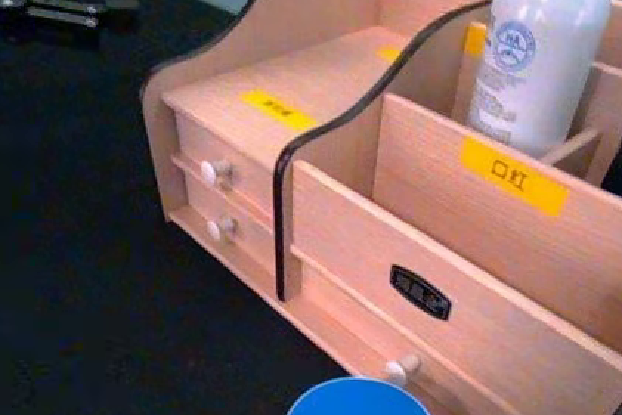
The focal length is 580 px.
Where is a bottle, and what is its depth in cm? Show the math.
Pixel: (550, 9)
Edge pixels: (490, 15), (596, 52)
Size in the image = sqrt((596 - 490)**2 + (52 - 15)**2) = 112 px
Real size ~ 4.4 cm
Depth = focal length * real size / size in the image = 580 * 4.4 / 112 = 22.8 cm
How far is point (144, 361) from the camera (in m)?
0.287
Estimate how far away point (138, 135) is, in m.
0.447
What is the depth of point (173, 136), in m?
0.334
